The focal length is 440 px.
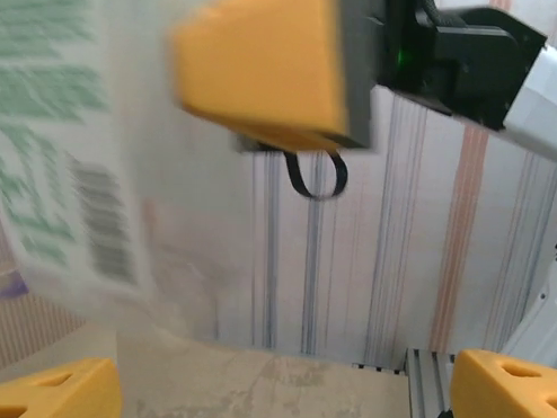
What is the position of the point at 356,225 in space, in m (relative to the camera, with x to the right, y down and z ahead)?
(0.127, 0.028, 0.714)

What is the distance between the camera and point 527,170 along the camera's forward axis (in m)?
0.63

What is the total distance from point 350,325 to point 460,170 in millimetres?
327

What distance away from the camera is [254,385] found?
0.68 metres

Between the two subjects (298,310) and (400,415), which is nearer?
(400,415)

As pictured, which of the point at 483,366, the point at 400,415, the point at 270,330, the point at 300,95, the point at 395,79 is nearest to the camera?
the point at 483,366

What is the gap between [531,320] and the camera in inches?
15.60

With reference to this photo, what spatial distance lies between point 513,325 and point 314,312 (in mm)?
329

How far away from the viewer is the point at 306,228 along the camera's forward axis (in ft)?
2.41

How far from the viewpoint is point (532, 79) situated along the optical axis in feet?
0.83

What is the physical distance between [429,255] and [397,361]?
21.7 centimetres

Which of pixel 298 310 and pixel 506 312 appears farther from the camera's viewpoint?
pixel 298 310

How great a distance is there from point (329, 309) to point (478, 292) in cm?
24.7

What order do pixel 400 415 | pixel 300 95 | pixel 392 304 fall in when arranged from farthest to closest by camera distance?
pixel 392 304
pixel 400 415
pixel 300 95

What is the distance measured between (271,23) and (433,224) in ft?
2.10

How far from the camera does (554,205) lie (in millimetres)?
632

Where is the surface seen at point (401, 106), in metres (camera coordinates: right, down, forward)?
(0.178, -0.148, 0.634)

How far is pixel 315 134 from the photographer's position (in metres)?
0.11

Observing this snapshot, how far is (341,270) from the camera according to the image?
29.43 inches

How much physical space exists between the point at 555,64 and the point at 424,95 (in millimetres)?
93

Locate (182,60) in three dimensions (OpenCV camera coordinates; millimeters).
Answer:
(-21, -32, 96)

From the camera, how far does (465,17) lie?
231 millimetres

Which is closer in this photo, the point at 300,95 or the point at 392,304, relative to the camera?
the point at 300,95
